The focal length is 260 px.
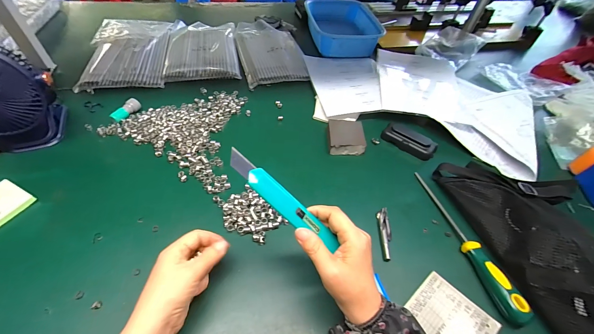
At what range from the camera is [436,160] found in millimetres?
519

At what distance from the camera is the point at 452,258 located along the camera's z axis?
39.1 centimetres

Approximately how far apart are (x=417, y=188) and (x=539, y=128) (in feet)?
1.356

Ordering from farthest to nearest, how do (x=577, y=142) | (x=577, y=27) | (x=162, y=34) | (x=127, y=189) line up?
1. (x=577, y=27)
2. (x=162, y=34)
3. (x=577, y=142)
4. (x=127, y=189)

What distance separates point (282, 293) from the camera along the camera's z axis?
0.335m

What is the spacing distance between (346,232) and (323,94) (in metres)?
0.434

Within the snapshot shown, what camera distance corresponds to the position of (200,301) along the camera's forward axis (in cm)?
32.4

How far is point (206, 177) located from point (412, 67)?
2.168 ft

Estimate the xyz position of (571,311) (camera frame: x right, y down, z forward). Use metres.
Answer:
(0.333, 0.175, 0.315)

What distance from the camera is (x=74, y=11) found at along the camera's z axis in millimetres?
946

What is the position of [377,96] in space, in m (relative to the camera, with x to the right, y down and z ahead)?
(0.189, -0.165, 0.613)

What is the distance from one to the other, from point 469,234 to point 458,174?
110 millimetres

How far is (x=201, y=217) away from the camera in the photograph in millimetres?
401

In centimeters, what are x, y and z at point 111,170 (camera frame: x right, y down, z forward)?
(-32.4, 0.7, 45.6)

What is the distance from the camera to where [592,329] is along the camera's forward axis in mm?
303

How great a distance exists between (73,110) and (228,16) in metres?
0.674

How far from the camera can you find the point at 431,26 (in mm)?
939

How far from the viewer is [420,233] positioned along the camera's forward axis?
1.357ft

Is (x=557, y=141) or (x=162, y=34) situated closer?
(x=557, y=141)

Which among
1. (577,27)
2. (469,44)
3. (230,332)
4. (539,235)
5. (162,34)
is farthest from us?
(577,27)

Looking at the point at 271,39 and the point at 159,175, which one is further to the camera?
the point at 271,39

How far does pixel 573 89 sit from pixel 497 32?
0.397 m

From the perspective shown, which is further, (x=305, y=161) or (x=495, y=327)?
(x=305, y=161)
